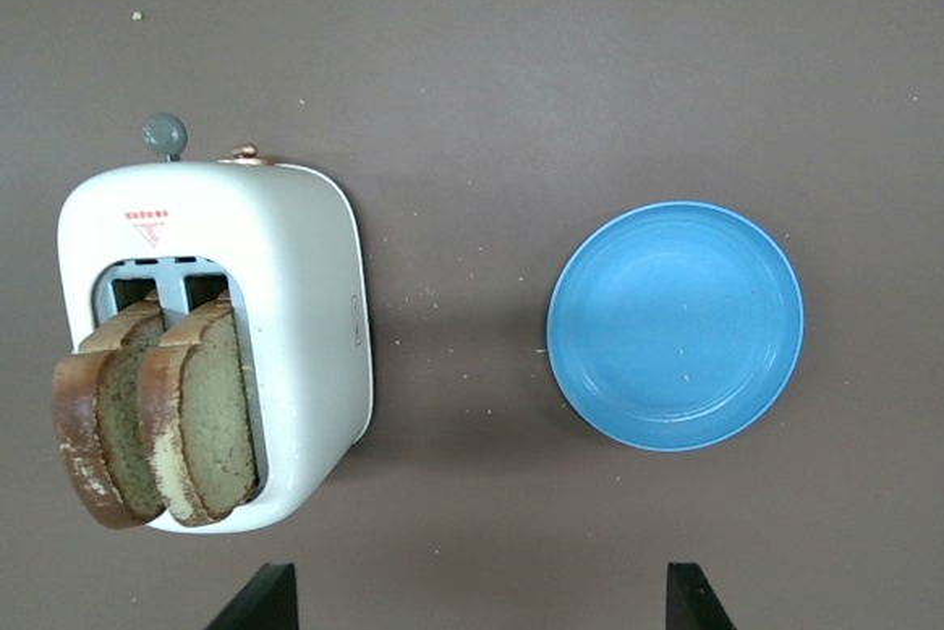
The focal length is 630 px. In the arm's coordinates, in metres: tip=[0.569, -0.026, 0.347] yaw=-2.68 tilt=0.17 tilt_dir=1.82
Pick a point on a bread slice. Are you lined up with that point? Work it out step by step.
Bread slice: pixel (94, 379)
Where the gripper would land: (525, 306)
Gap right in the image ≈ -0.195 m
Gap up in the image ≈ 0.012 m (measured parallel to the ground, though from here the point appears below the landing spot)
Image right, in the arm's axes = (cos(yaw), sin(yaw)) = (cos(-2.68), sin(-2.68)) = (-0.895, -0.445)
Image up, in the arm's axes = (-sin(yaw), cos(yaw)) = (0.445, -0.895)
Move = gap right × image right + gap up × image up = -0.195 × (-0.895, -0.445) + 0.012 × (0.445, -0.895) = (0.180, 0.076) m
Goal = tip + move = (0.569, -0.026) + (0.180, 0.076) = (0.749, 0.050) m
Distance to move = √(0.180² + 0.076²) = 0.195 m
Lined up (within 0.02 m)? 0.195 ≥ 0.02, so no
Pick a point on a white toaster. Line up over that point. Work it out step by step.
White toaster: pixel (256, 227)
Where the gripper would land: (525, 306)
Gap right in the image ≈ -0.140 m
Gap up in the image ≈ 0.076 m
Image right, in the arm's axes = (cos(yaw), sin(yaw)) = (cos(-2.68), sin(-2.68)) = (-0.895, -0.445)
Image up, in the arm's axes = (-sin(yaw), cos(yaw)) = (0.445, -0.895)
Move = gap right × image right + gap up × image up = -0.140 × (-0.895, -0.445) + 0.076 × (0.445, -0.895) = (0.159, -0.006) m
Goal = tip + move = (0.569, -0.026) + (0.159, -0.006) = (0.728, -0.032) m
Distance to move = √(0.159² + (-0.006)²) = 0.159 m
Lined up before moving (within 0.02 m)? 0.159 ≥ 0.02, so no
